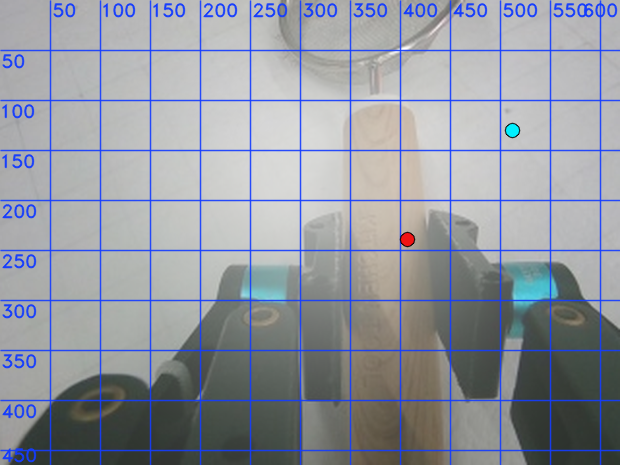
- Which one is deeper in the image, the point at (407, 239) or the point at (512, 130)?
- the point at (512, 130)
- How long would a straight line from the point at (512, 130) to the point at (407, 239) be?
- approximately 70 mm
